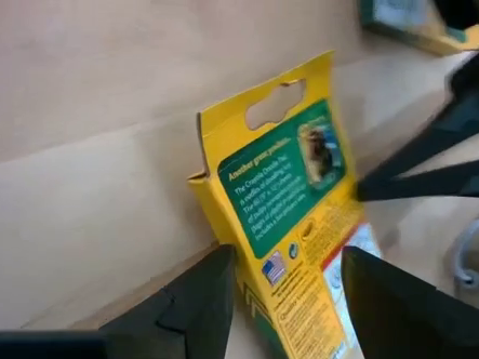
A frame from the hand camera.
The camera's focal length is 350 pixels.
Q1. What's the vertical misalignment between the gripper heading and the yellow box @ (285,205), seen in the wrist cam? Roughly is fine. Say it as you would aloud.
A1. twelve millimetres up

Q2. Along the approach axis, how far is the yellow box @ (285,205) ahead of the jaws? Roughly is fine. Say it as you would aloud.
A2. fourteen millimetres

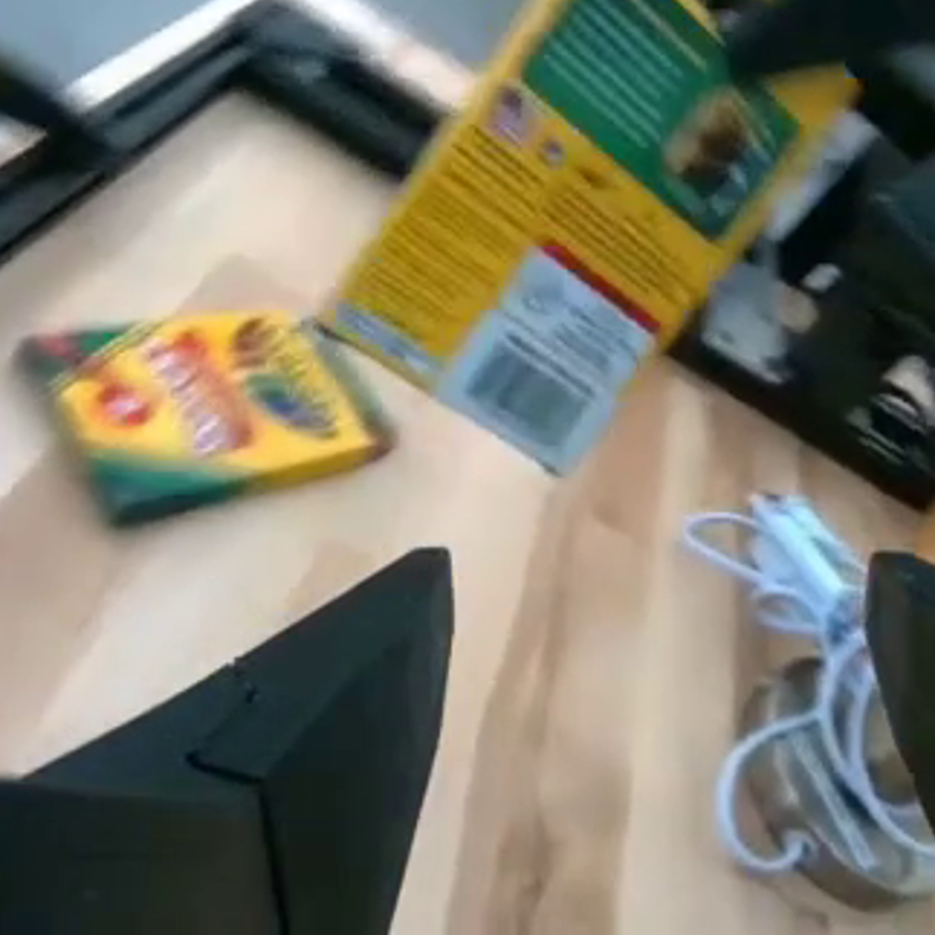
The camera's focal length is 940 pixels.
Q3. What's the vertical misalignment between the gripper heading and the flat yellow crayon box @ (612,169), seen in the wrist cam? Roughly is fine. Say it as you would aloud.
A3. thirty-eight millimetres up

Q4. Along the approach axis, how far is the flat yellow crayon box @ (612,169) ahead of the jaws? Roughly is fine. Say it as you would aloud.
A4. one hundred twelve millimetres

